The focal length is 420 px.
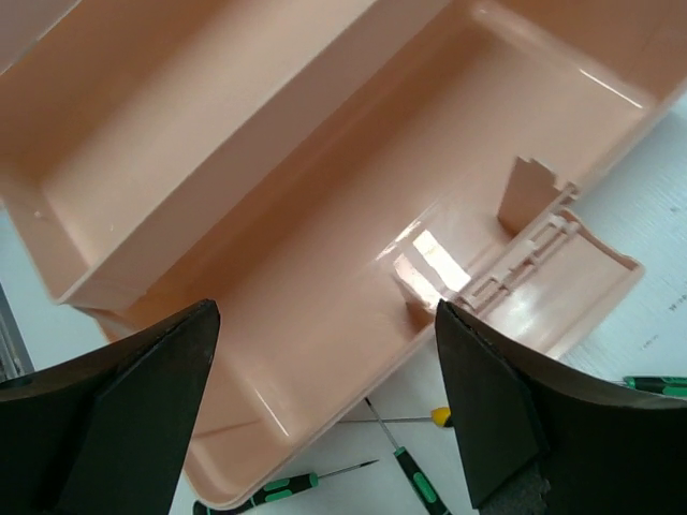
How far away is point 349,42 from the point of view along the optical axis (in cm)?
22.0

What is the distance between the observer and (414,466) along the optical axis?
0.992 feet

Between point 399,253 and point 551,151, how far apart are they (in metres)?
0.15

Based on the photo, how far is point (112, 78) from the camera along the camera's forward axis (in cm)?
27.0

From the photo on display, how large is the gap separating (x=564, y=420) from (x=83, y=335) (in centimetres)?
44.9

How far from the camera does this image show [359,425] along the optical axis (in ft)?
1.06

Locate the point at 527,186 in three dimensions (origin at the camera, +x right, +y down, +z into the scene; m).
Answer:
(0.114, -0.048, 0.259)

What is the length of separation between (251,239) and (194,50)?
165mm

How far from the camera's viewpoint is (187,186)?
0.703ft

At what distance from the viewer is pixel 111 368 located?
8.4cm

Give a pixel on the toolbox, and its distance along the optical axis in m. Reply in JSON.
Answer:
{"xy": [267, 161], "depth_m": 0.245}

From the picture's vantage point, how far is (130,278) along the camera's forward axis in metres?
0.23

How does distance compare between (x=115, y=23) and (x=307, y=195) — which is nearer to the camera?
(x=115, y=23)

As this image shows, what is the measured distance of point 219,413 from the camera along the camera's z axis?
0.29m

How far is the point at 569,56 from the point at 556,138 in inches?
3.08

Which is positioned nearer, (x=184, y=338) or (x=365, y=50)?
(x=184, y=338)

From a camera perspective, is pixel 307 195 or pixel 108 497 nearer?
pixel 108 497

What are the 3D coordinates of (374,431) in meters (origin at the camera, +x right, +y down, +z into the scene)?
(0.023, 0.128, 0.318)
